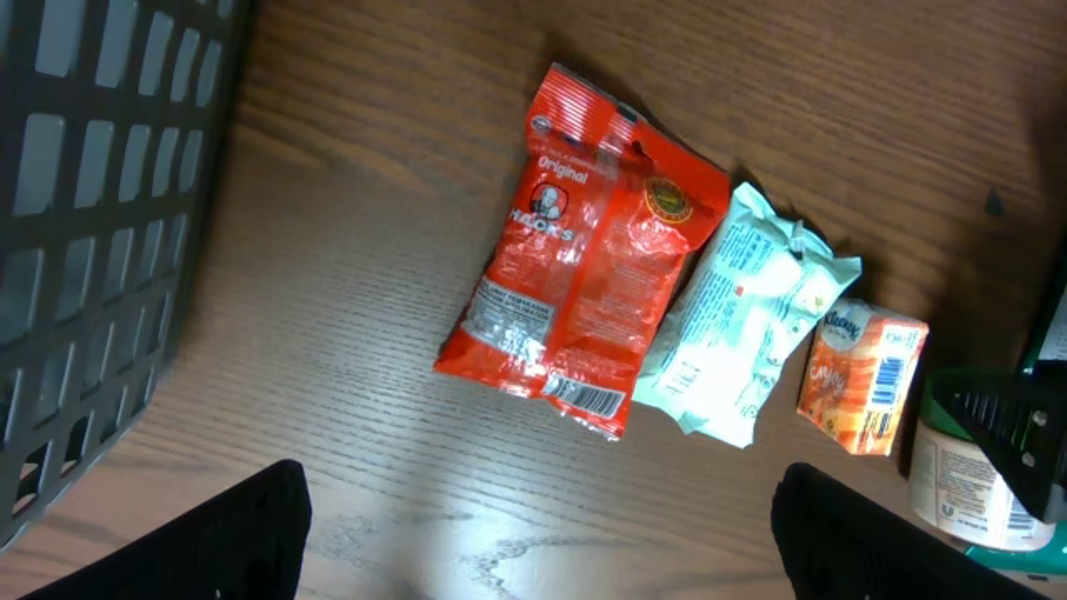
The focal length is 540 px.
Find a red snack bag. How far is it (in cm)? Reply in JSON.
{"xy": [582, 250], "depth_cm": 26.5}
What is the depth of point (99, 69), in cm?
14.7
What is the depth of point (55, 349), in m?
0.17
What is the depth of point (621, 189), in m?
0.26
